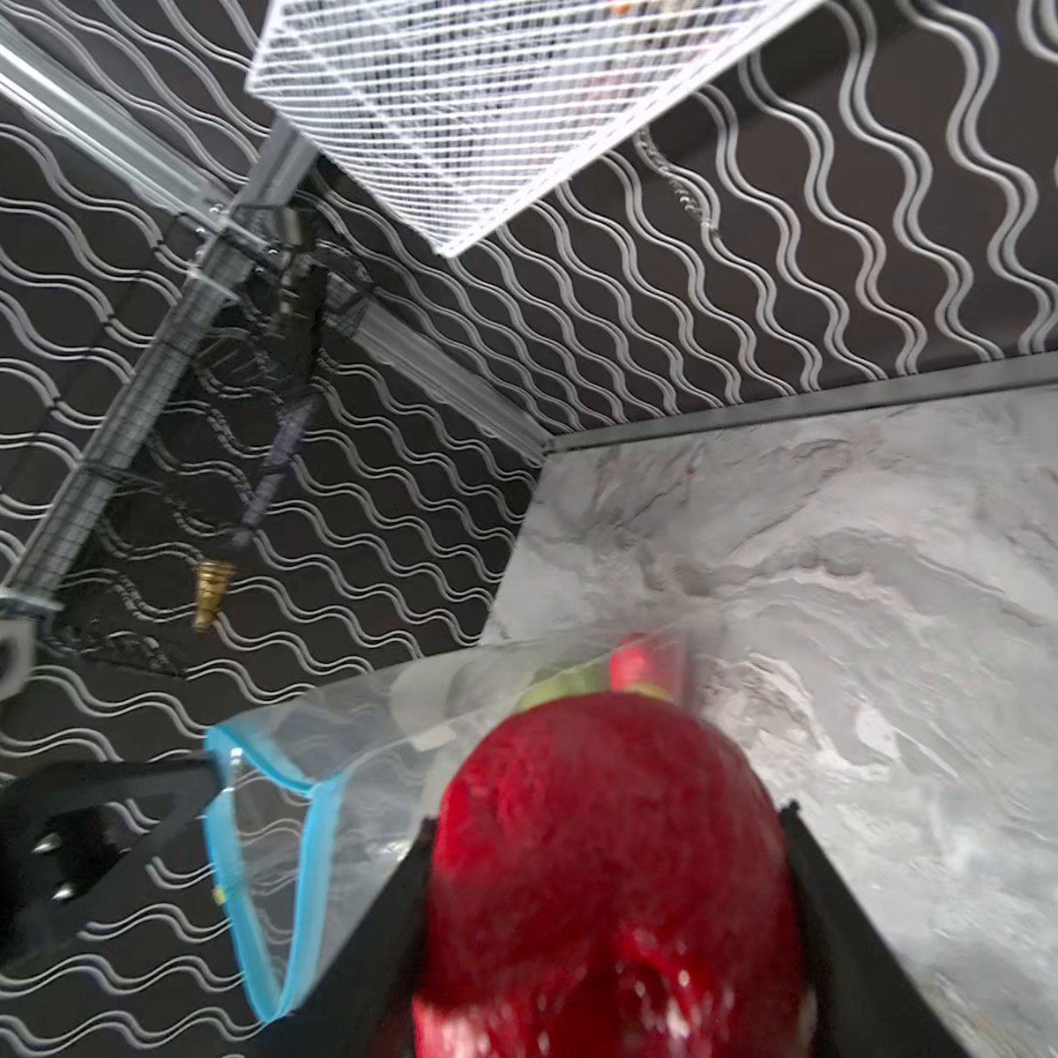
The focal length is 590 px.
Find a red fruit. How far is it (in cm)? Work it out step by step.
Pixel: (612, 916)
Endpoints: (432, 875), (788, 875)
Size in the image = 788 − 432 = 356 px
Actual size ≈ 4.4 cm
Distance = focal length × actual size ÷ size in the image = 590 × 4.4 ÷ 356 = 7.3 cm
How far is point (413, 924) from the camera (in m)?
0.068
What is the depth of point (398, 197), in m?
0.285
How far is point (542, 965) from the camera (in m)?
0.065
